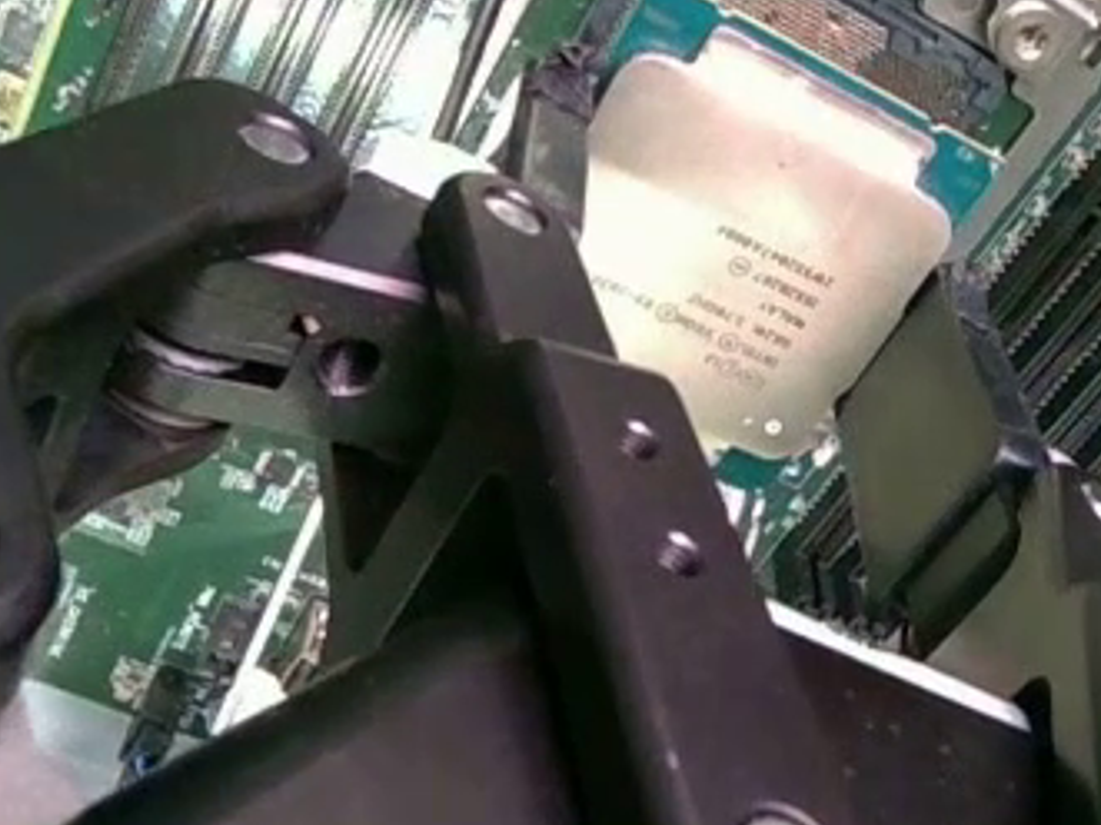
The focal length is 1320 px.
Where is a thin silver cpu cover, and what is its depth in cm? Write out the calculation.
Location: (766, 234)
Edges: (590, 139), (883, 334)
Size in the image = sqrt((883 - 590)^2 + (334 - 139)^2) = 352 px
Real size ≈ 4.1 cm
Depth = focal length * real size / size in the image = 1320 * 4.1 / 352 = 15.4 cm
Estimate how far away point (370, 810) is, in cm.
6.2
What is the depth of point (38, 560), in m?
0.06
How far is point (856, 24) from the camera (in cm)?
16.8
